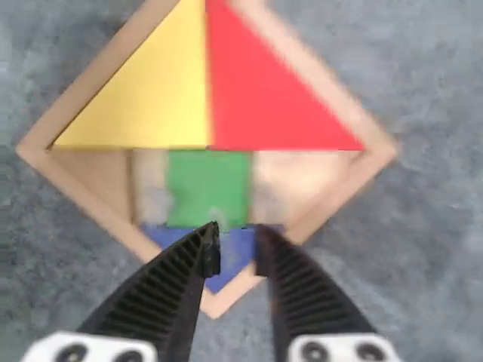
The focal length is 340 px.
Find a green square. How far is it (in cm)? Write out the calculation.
Pixel: (208, 181)
Edge pixels: (168, 188), (248, 189)
Apparent size = sqrt((248 - 168)^2 + (189 - 188)^2) = 80 px
Physical size: about 3.6 cm
Distance = focal length * physical size / apparent size = 340 * 3.6 / 80 = 15.3 cm
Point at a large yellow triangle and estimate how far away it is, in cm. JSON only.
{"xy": [152, 105], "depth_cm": 14.7}
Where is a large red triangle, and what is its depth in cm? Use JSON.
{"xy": [264, 109], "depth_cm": 15.1}
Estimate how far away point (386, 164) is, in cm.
16.3
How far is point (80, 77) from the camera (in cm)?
14.6
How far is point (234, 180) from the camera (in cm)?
15.6
